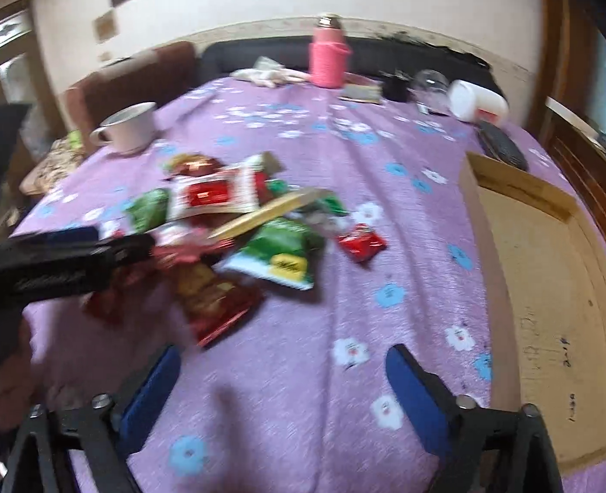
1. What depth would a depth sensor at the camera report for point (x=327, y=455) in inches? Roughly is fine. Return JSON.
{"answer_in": 4}
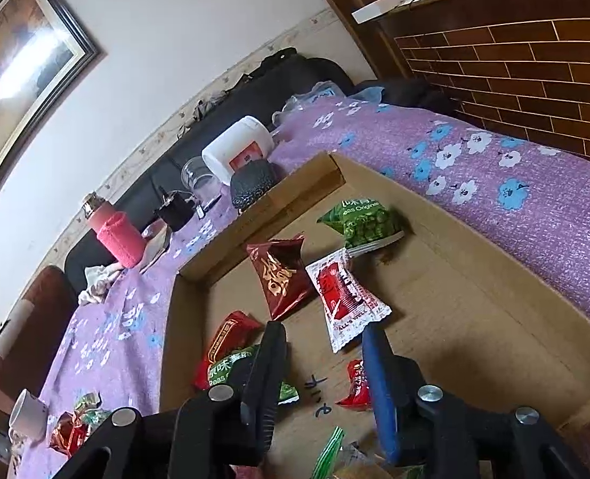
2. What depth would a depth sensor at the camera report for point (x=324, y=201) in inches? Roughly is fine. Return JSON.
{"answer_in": 13}
